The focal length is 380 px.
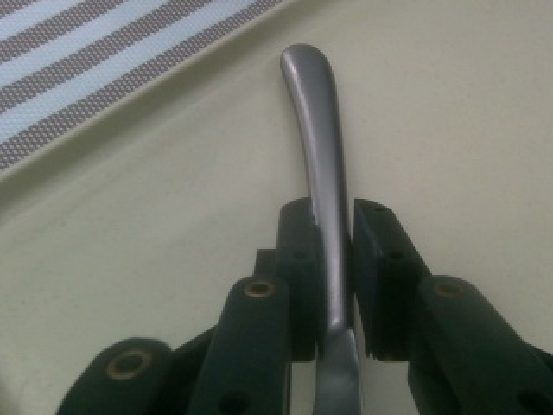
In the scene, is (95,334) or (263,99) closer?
(95,334)

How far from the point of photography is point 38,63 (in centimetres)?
15.6

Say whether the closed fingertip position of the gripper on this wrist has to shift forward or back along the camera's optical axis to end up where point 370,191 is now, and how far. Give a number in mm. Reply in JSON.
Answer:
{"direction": "forward", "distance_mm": 24}

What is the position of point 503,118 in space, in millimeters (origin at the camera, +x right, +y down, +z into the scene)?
(92, -36, 146)

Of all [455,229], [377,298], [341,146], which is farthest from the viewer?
[455,229]

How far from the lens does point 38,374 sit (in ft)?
0.388

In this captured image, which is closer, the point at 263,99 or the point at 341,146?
the point at 341,146

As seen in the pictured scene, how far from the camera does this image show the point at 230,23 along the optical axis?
0.163 m

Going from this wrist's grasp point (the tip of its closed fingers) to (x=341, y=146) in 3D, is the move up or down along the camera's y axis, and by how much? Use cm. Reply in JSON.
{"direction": "up", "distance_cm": 2.5}

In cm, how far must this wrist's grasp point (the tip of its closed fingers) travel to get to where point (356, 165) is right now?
3.8

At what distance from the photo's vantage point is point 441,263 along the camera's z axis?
128 mm

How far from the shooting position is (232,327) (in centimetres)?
6.1

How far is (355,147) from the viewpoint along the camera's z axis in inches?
5.58

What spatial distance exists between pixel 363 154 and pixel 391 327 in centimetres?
8.1

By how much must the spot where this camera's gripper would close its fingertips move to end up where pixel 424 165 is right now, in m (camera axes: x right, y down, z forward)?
(0.040, -0.024, 0.027)

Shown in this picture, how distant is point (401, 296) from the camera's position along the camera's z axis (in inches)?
2.86

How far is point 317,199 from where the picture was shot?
98 mm

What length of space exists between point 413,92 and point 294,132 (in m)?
0.052

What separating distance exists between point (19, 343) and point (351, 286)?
10.6cm

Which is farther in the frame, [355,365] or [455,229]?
[455,229]

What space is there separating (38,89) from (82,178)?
4.7 centimetres

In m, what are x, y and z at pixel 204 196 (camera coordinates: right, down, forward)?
(-0.025, -0.004, 0.136)

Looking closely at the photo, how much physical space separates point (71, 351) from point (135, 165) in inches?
2.55

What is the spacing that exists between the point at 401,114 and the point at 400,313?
0.316ft

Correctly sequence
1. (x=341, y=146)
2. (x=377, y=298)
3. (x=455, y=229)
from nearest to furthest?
(x=377, y=298)
(x=341, y=146)
(x=455, y=229)

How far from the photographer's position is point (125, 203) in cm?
13.5

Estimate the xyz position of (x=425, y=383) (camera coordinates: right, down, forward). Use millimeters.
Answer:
(27, 32, 66)
